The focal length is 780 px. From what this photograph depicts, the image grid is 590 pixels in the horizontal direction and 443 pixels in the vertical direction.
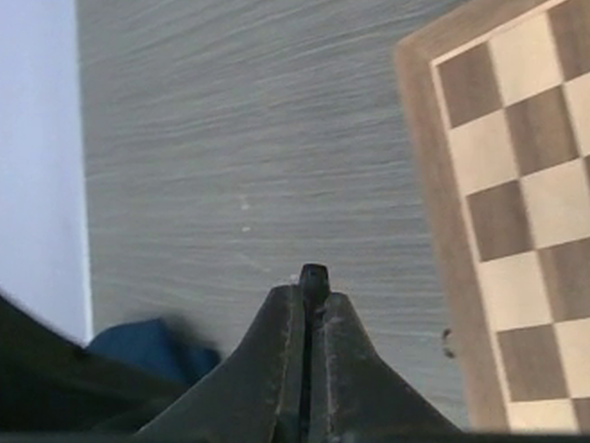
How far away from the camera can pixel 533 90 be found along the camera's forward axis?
313mm

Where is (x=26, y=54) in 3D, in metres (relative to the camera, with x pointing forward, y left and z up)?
(0.740, 0.254, 0.158)

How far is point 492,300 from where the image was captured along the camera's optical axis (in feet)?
1.10

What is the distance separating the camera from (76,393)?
0.669 ft

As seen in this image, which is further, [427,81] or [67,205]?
[67,205]

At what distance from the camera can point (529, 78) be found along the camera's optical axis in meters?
0.32

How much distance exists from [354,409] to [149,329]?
0.51 meters

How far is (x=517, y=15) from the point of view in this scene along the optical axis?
31.7 centimetres

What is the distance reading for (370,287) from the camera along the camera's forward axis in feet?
1.41

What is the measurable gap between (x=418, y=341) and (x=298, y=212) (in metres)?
0.12

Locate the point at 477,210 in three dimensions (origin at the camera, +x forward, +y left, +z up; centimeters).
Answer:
(33.9, -8.1, 0.5)

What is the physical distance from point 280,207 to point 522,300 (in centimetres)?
20.0

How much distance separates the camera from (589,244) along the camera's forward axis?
29.8 cm

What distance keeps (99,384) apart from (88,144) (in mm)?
521

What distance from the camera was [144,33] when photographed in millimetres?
612

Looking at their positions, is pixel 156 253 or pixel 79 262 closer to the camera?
pixel 156 253

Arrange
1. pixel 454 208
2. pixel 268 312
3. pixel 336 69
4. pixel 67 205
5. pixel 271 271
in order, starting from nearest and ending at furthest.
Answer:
pixel 268 312, pixel 454 208, pixel 336 69, pixel 271 271, pixel 67 205

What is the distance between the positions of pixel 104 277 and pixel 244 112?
25.0cm

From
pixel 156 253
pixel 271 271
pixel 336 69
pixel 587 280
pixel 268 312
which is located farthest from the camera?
pixel 156 253

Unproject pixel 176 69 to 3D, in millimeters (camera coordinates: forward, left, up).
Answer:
(577, 87, 113)

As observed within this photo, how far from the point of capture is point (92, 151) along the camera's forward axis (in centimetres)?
69.1

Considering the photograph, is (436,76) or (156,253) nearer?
(436,76)

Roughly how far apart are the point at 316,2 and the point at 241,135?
108mm
